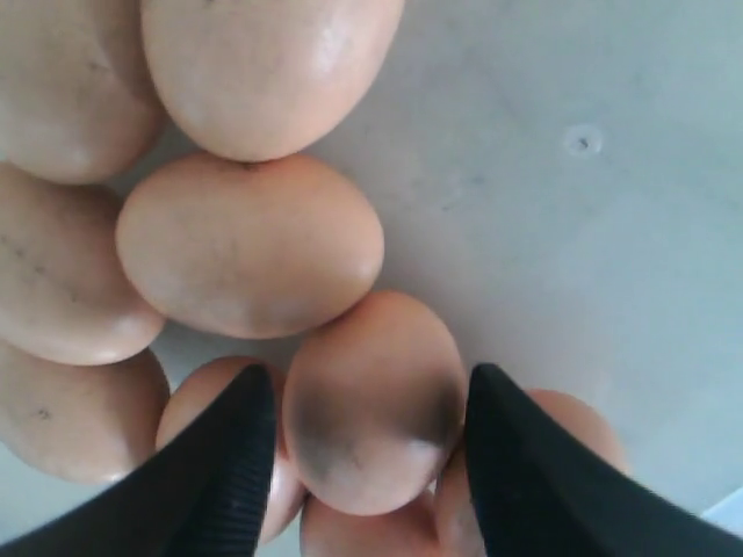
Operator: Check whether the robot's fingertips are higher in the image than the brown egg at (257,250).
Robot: no
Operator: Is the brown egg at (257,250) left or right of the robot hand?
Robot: left
